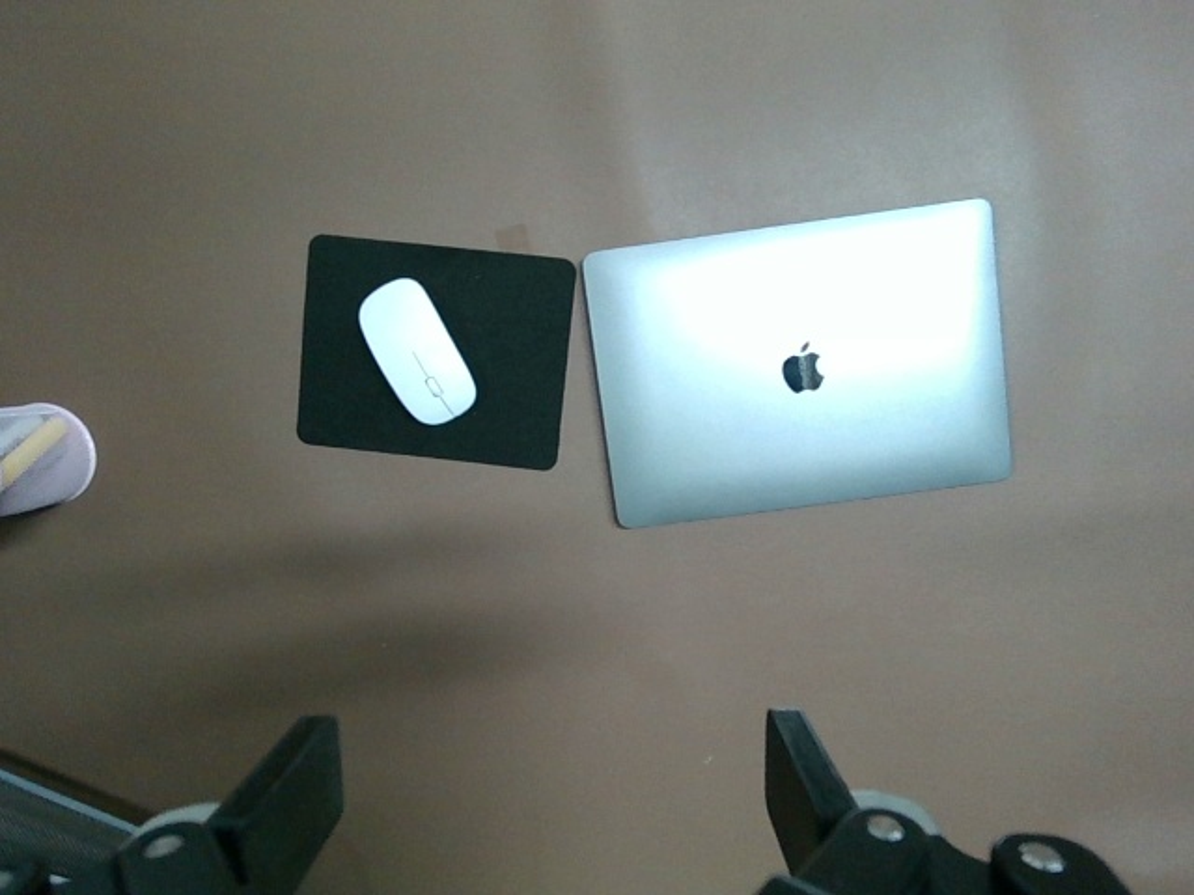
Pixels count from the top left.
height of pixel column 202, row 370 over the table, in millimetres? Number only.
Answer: 0
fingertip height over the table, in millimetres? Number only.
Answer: 402
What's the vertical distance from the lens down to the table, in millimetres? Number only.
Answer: 558
